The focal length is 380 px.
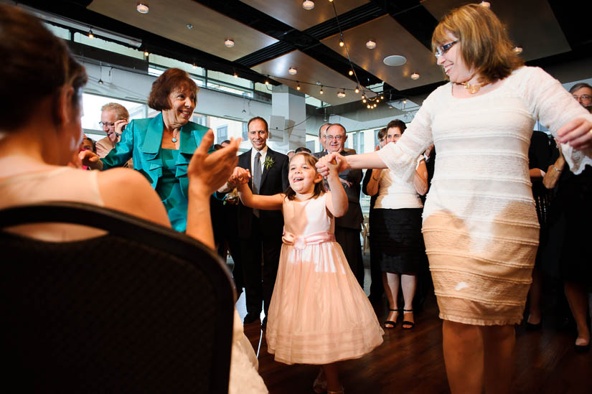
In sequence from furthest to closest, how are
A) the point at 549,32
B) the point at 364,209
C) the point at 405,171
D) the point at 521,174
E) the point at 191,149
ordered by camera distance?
the point at 364,209
the point at 549,32
the point at 191,149
the point at 405,171
the point at 521,174

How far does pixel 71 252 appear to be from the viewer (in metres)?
0.33

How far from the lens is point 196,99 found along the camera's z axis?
2025 millimetres

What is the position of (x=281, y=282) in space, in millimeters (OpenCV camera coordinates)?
(-79, 470, 2084)

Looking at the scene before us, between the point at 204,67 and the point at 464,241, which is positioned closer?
the point at 464,241

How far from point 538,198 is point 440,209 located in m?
2.24

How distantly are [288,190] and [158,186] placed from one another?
0.88m

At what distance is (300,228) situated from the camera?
7.16ft

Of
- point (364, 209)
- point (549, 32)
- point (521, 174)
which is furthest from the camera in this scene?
point (364, 209)

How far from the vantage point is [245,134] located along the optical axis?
1125cm

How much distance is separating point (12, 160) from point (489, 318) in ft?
4.50

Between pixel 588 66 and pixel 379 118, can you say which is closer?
pixel 588 66

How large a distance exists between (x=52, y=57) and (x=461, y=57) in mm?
1311

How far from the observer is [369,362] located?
2.28m

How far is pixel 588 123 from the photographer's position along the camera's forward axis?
104 cm

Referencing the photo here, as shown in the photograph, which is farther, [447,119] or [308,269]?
[308,269]

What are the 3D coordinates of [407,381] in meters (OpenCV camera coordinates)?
(0.59, 0.98, 2.01)

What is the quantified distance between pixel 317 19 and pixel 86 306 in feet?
19.6

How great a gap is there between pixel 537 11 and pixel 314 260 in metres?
5.30

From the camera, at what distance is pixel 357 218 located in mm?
3566

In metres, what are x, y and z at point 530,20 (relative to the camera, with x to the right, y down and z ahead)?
(3.35, -2.52, 5.40)

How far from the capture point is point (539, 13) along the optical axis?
5219 millimetres

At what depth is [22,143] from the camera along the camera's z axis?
475 millimetres
